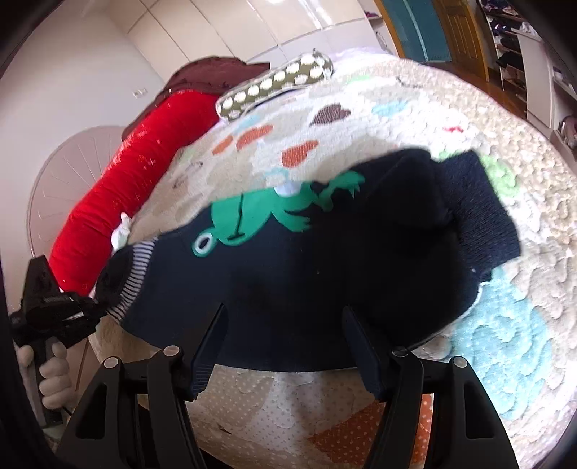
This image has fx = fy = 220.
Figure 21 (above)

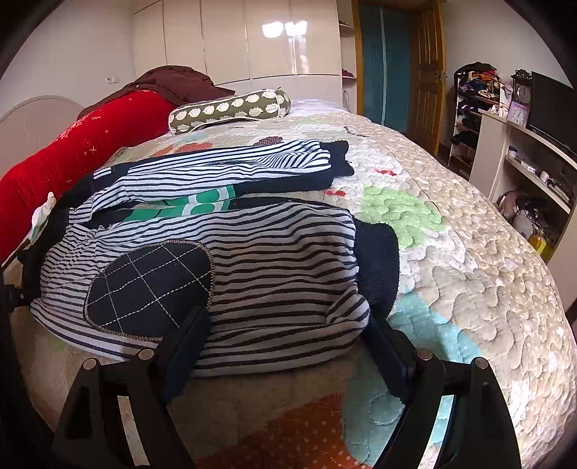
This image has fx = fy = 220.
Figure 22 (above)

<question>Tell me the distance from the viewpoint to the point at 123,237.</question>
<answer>The point at 123,237 sits 6.7 in from the camera.</answer>
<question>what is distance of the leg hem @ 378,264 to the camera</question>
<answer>From the viewpoint of this photo, the leg hem @ 378,264 is 4.4 in away.</answer>
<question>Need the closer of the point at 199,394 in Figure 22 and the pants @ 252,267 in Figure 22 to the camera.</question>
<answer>In the depth comparison of the point at 199,394 in Figure 22 and the pants @ 252,267 in Figure 22, the closer one is the point at 199,394 in Figure 22.</answer>
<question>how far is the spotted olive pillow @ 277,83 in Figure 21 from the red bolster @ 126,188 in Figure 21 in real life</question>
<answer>The segment joining the red bolster @ 126,188 in Figure 21 and the spotted olive pillow @ 277,83 in Figure 21 has a length of 21.9 in.</answer>
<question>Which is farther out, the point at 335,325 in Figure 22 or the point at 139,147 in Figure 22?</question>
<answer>Between the point at 335,325 in Figure 22 and the point at 139,147 in Figure 22, the greater distance from the camera belongs to the point at 139,147 in Figure 22.</answer>
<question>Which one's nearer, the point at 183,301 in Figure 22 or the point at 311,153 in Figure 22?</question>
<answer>Of the point at 183,301 in Figure 22 and the point at 311,153 in Figure 22, the lower depth value goes to the point at 183,301 in Figure 22.</answer>
